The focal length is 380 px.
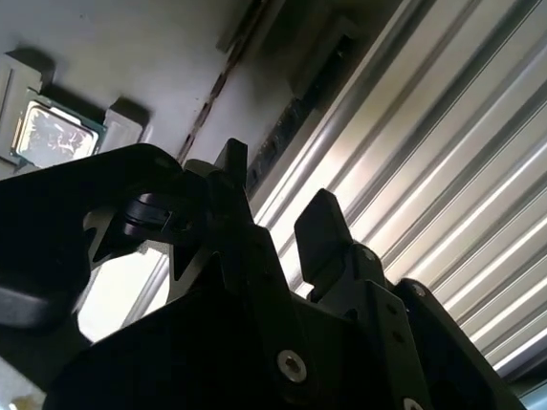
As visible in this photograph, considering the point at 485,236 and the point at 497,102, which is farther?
the point at 485,236

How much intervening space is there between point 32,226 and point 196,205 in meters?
0.040

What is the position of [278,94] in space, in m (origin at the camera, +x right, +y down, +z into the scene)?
(0.002, -0.051, 0.174)

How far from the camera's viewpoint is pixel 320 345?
0.079 m

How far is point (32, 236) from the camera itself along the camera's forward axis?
0.068 meters

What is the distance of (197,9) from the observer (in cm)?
15.4

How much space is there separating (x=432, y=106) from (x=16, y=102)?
0.196 metres

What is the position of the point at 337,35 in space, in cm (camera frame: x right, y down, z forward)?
(2.4, -6.5, 14.3)

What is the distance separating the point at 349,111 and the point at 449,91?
49mm

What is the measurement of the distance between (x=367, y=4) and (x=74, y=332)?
0.158 meters

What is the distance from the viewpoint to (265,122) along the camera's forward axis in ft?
0.592

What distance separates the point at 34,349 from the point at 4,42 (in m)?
0.157

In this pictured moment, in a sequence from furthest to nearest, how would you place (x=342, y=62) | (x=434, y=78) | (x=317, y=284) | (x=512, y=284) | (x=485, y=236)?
(x=512, y=284) > (x=485, y=236) > (x=434, y=78) > (x=342, y=62) > (x=317, y=284)

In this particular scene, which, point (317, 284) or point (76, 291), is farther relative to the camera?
point (317, 284)

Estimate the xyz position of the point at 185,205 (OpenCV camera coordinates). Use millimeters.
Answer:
(-23, 0, 100)

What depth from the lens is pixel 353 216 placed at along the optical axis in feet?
0.722

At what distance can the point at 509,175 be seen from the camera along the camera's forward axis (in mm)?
209

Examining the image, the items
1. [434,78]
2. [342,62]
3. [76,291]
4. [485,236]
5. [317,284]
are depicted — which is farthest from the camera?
[485,236]

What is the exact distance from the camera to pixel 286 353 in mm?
66

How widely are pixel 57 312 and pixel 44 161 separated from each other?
0.462 ft

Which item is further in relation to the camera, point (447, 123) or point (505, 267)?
point (505, 267)

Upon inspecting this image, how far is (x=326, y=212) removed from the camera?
0.461 feet

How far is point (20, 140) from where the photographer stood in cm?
17.2
